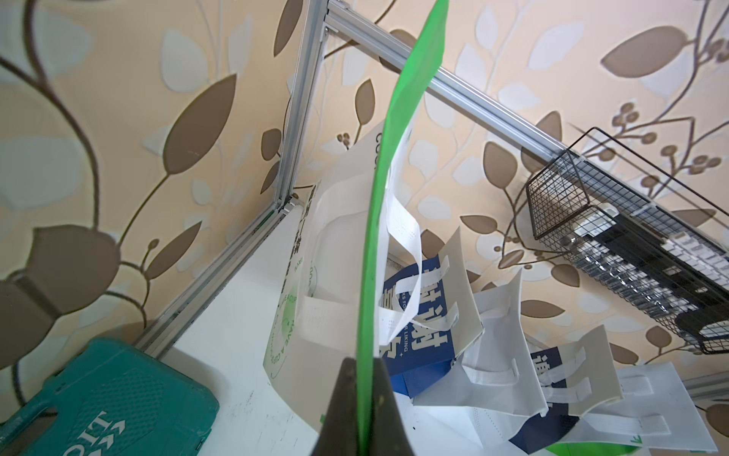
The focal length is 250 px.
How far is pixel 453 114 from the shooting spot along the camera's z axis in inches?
19.18

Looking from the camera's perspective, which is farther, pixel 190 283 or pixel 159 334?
pixel 190 283

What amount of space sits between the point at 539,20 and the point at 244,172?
54.6cm

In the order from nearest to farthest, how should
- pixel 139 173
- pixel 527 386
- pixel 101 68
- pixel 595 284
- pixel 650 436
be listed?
1. pixel 101 68
2. pixel 139 173
3. pixel 527 386
4. pixel 650 436
5. pixel 595 284

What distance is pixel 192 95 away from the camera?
30.1cm

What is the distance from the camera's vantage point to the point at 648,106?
39.9 centimetres

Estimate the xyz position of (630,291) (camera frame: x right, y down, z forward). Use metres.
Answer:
(0.429, 0.096, 0.408)

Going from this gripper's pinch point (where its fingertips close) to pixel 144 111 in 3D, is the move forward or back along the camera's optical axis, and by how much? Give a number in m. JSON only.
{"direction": "forward", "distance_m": 0.159}

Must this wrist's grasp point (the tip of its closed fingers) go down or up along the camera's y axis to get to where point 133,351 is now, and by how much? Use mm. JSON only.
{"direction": "down", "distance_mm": 107}

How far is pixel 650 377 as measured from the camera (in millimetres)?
456

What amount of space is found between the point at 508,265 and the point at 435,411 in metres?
0.37

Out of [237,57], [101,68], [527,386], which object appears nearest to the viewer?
[101,68]

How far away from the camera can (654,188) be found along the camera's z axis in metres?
0.46

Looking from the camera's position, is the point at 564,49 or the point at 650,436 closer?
the point at 564,49

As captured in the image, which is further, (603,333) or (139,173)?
(603,333)

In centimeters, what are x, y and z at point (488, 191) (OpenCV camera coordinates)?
(27.0, -7.3, 55.0)

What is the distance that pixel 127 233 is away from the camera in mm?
308

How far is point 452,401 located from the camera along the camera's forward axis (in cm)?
43.4

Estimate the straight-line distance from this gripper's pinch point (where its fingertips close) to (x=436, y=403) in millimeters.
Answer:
454

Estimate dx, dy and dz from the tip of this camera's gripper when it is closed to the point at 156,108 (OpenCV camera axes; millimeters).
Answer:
(-216, -167, 170)

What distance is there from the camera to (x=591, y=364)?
0.41 m

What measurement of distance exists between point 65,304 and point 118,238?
8.0 cm

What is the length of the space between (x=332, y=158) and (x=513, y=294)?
472mm

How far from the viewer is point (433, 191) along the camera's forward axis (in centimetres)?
59.0

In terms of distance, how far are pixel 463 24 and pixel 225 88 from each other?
37.7cm

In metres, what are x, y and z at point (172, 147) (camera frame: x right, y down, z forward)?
(-0.233, -0.091, 0.310)

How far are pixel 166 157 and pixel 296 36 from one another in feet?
0.96
